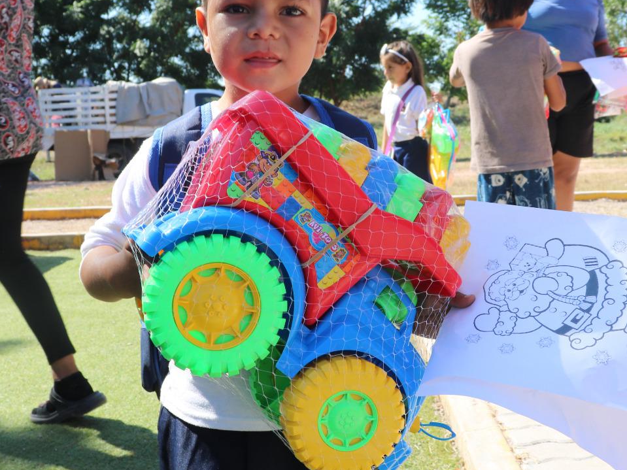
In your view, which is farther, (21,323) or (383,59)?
(383,59)

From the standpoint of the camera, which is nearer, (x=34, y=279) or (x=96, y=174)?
(x=34, y=279)

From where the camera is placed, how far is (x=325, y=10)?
1.57 metres

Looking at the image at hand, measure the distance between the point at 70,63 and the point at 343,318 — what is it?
2659cm

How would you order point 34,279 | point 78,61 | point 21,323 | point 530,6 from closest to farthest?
point 34,279
point 530,6
point 21,323
point 78,61

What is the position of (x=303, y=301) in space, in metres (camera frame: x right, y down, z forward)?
(-0.01, 0.09, 1.05)

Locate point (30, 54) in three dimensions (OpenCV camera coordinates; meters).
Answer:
(-1.15, -0.74, 3.08)

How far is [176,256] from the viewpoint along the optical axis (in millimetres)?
1002

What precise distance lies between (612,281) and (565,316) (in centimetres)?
10

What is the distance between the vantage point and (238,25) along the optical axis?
137 centimetres

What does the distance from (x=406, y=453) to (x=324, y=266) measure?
35 cm

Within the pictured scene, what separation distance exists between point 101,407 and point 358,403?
2.48 m

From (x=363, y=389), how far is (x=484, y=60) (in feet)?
8.72

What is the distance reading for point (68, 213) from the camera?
882 cm

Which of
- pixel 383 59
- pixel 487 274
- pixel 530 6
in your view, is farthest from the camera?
pixel 383 59

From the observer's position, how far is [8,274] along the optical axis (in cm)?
295

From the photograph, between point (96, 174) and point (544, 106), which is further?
point (96, 174)

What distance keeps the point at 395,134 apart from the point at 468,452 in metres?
4.61

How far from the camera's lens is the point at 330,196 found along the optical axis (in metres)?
1.09

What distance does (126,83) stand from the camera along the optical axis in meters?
18.2

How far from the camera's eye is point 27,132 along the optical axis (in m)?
2.94

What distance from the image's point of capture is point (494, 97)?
3.39m

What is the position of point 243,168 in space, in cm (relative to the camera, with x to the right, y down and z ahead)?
(-10, -10, 107)
